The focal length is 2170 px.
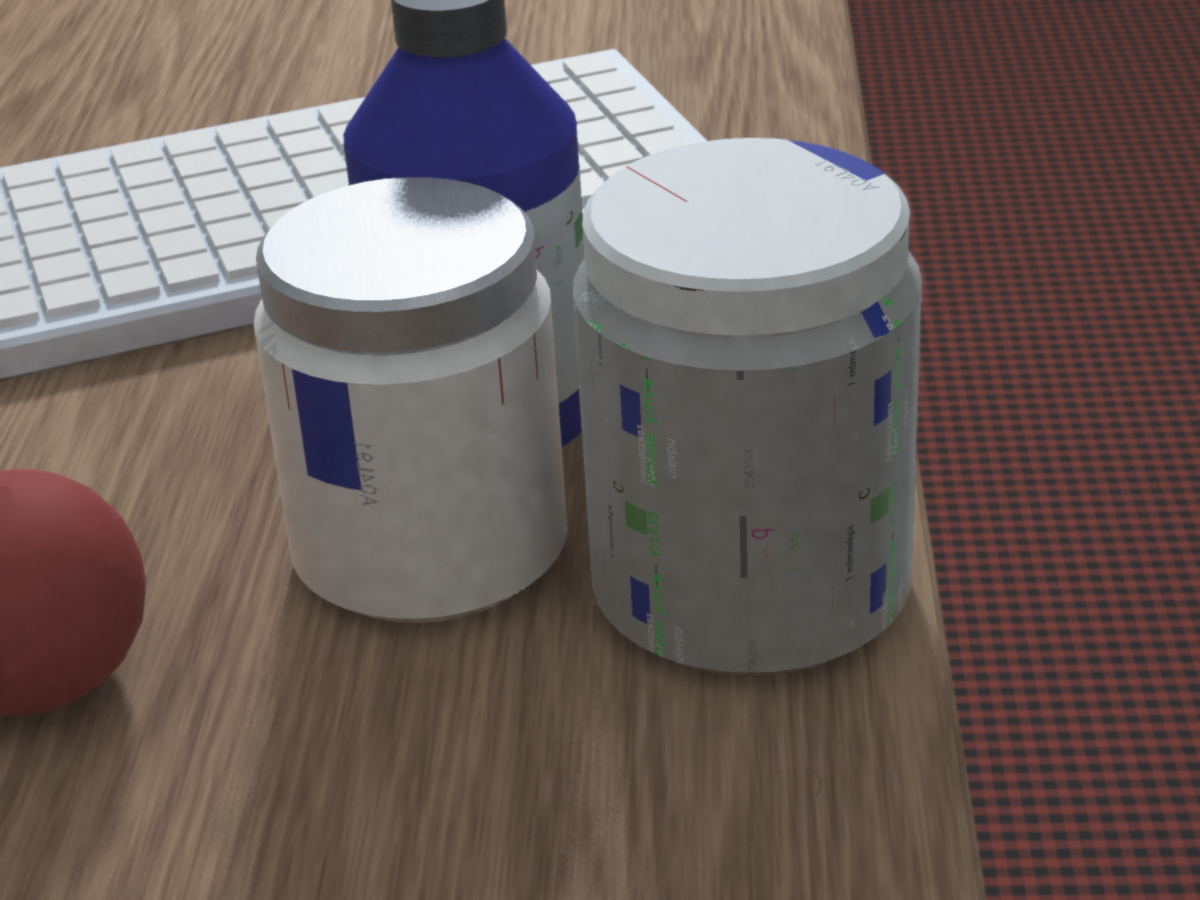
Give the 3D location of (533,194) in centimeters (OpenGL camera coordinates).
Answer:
(-1.8, 6.8, -57.9)

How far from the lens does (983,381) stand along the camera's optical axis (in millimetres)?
2095

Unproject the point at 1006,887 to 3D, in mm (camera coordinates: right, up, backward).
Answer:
(286, -308, -1530)

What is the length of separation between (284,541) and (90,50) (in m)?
0.377

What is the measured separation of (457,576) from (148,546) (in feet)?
0.330

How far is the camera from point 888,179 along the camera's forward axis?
1.672ft

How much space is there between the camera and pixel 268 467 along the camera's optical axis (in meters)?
0.624

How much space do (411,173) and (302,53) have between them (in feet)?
1.083

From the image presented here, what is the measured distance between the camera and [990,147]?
2.524 meters

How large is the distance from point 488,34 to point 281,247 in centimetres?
8.6

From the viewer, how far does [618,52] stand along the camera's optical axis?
0.834 meters

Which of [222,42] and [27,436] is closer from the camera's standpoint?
[27,436]

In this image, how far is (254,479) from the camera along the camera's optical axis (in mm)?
619

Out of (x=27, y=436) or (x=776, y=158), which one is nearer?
(x=776, y=158)

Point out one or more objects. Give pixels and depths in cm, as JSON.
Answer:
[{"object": "jar", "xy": [412, 397], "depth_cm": 51.5}]

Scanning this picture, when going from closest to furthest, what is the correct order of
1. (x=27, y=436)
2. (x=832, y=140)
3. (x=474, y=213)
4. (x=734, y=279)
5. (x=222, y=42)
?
1. (x=734, y=279)
2. (x=474, y=213)
3. (x=27, y=436)
4. (x=832, y=140)
5. (x=222, y=42)

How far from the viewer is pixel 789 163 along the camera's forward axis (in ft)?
1.704

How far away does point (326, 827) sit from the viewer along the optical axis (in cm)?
49.7
